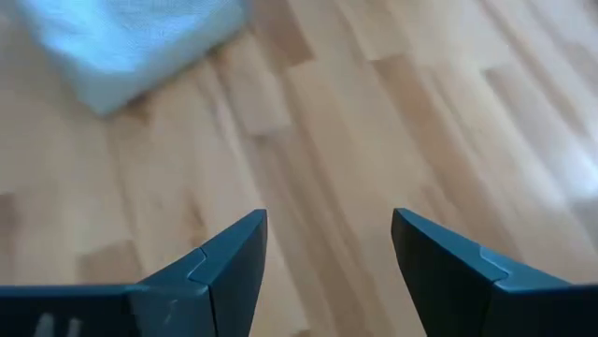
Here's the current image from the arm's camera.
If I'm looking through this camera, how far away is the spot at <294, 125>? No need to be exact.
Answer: About 25 cm.
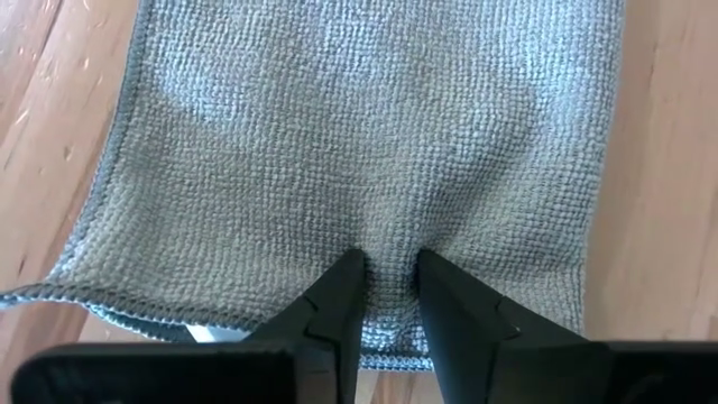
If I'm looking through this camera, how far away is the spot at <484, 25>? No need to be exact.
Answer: About 11 cm.
